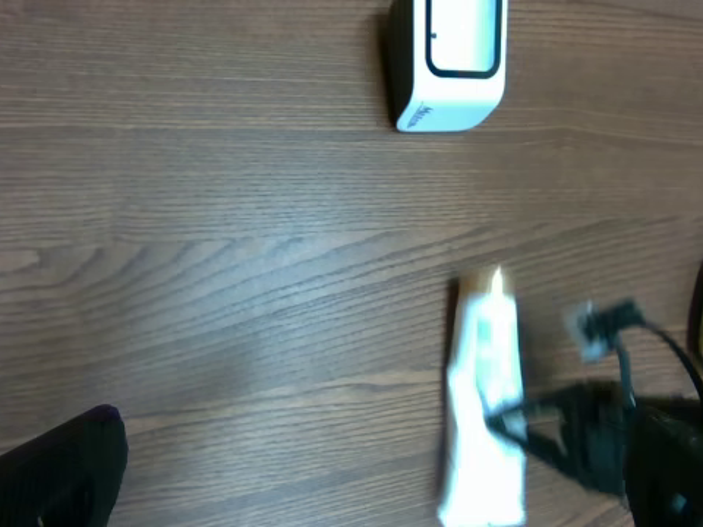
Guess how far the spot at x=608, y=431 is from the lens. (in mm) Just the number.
315

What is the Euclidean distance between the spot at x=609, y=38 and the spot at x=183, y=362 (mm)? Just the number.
570

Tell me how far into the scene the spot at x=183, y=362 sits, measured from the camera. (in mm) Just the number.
351

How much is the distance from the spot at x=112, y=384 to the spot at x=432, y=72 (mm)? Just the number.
332

